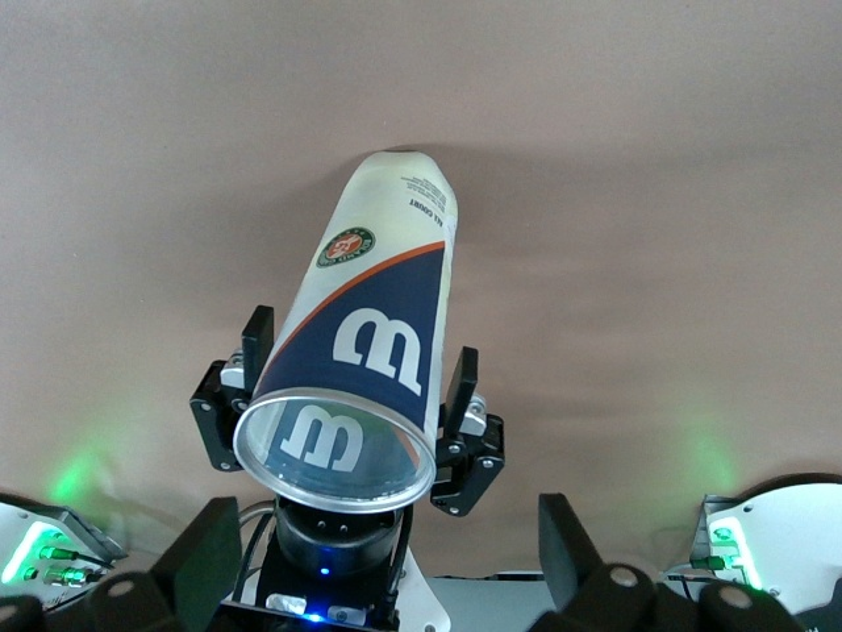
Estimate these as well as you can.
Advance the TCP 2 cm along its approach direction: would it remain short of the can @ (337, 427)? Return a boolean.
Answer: True
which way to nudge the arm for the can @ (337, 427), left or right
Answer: Left.
